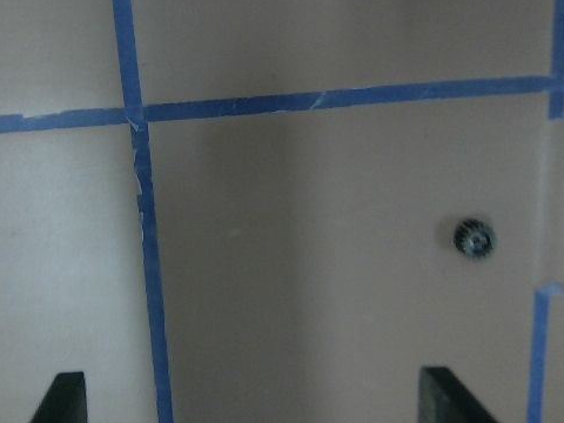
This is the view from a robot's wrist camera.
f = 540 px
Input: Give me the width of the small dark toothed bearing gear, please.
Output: Around 1.0 in.
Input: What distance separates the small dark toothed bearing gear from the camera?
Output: Around 12.9 in.
